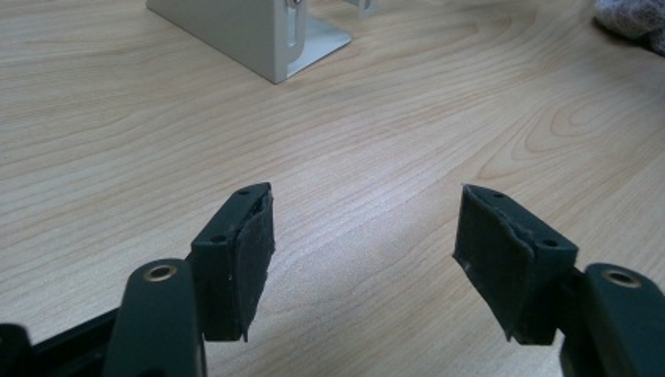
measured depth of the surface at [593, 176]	7.5 inches
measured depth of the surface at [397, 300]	5.2 inches
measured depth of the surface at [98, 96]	7.3 inches
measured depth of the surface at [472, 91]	9.2 inches
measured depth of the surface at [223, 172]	6.4 inches
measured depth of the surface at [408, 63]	9.7 inches
